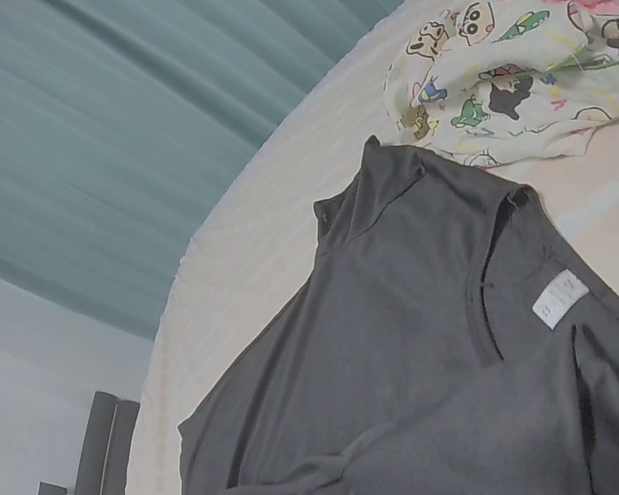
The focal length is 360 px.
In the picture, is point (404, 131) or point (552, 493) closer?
point (552, 493)

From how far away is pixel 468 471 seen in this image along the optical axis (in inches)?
5.83

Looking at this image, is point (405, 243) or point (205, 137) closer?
point (405, 243)

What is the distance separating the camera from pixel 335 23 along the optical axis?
1392 millimetres

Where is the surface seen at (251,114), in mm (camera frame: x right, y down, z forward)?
(-270, -579, 1637)

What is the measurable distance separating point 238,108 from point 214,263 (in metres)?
0.909

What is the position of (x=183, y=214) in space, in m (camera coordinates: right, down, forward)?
(-0.666, -0.186, 1.993)

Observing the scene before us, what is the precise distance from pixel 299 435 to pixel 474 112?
0.337 m

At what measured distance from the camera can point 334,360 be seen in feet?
1.009

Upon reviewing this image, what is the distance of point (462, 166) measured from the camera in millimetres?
284

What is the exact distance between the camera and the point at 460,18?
30.5cm

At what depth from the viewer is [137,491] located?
0.734m

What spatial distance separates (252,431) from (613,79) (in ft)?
1.474

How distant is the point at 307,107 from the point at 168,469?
96.3cm

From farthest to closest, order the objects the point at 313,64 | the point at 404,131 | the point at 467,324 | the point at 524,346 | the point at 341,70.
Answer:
the point at 313,64
the point at 341,70
the point at 404,131
the point at 467,324
the point at 524,346

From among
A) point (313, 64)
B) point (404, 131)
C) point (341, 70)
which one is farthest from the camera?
point (313, 64)

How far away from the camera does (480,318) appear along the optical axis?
200 millimetres

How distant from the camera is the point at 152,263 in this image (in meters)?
2.218

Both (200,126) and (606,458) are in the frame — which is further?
(200,126)

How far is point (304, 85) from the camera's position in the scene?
1552 mm

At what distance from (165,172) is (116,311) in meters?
1.151

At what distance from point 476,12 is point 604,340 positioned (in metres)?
0.304

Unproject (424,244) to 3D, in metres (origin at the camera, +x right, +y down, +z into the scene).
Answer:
(0.092, -0.005, 0.284)
